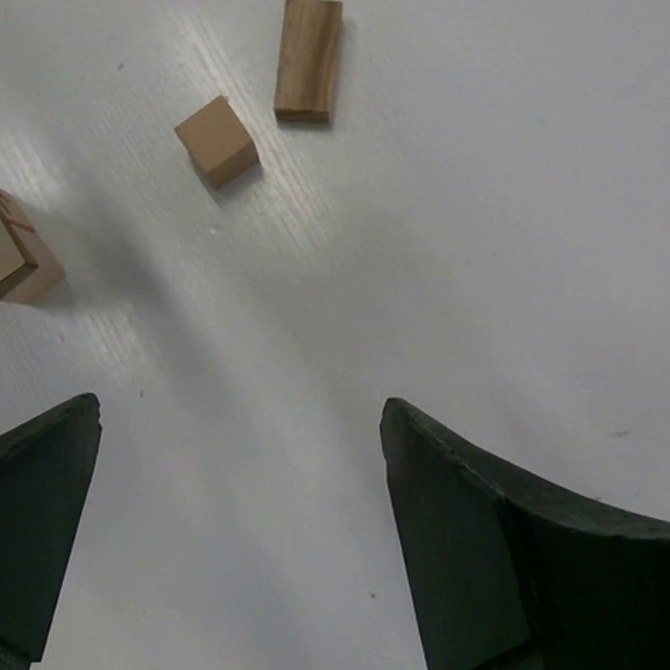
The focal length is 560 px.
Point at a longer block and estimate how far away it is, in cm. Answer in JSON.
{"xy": [312, 27], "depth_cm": 28.9}
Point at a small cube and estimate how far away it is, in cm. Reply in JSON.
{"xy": [220, 146], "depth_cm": 27.8}
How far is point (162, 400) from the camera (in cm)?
30.9
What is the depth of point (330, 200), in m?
0.30
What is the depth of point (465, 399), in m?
0.29
